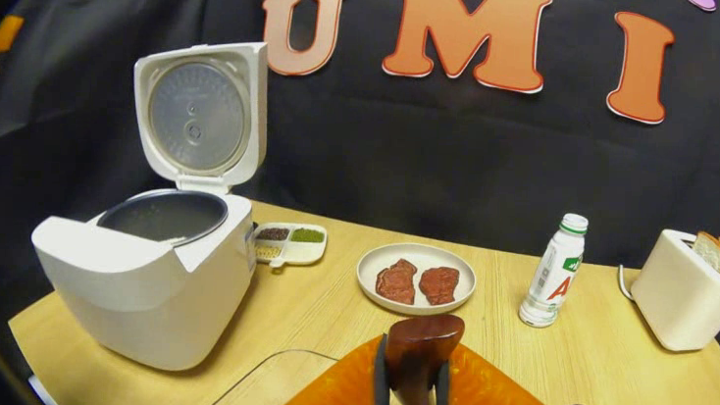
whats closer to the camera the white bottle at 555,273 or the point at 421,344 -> the point at 421,344
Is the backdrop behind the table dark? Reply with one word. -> Yes
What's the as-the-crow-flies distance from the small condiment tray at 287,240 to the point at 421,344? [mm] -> 569 mm
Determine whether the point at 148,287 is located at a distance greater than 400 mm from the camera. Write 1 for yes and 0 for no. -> 0
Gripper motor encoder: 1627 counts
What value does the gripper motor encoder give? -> 1627 counts
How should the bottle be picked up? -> Grip it gently around its middle and keep it upright.
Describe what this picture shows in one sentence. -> A wooden table holds an open white rice cooker, a small divided tray, a plate with two pieces of meat, a white bottle and a white toaster, in front of a dark backdrop with orange letters.
